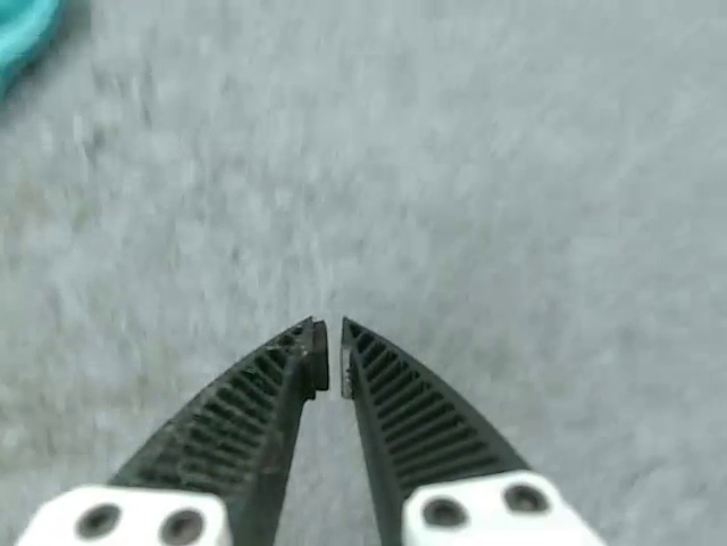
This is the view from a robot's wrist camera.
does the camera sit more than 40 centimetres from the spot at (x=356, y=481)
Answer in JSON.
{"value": false}
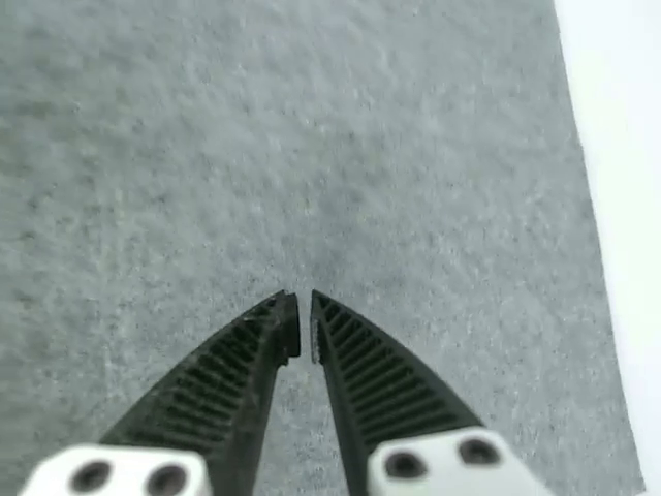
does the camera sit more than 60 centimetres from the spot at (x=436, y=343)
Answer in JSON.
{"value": false}
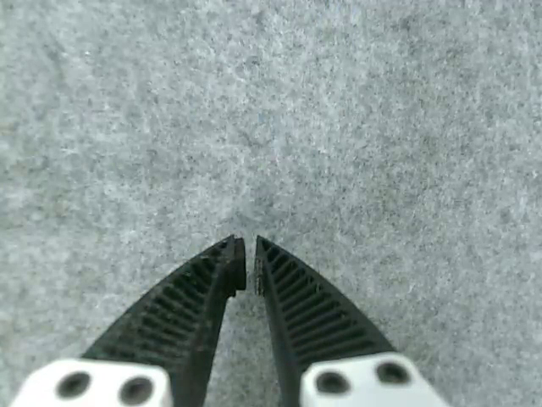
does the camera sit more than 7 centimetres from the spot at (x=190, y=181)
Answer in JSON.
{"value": true}
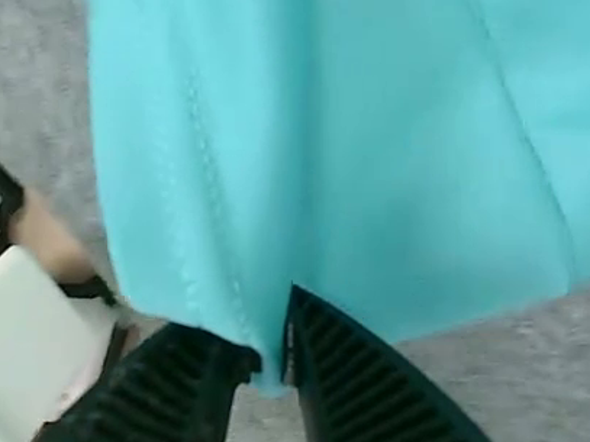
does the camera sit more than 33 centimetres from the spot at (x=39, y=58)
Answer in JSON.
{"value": false}
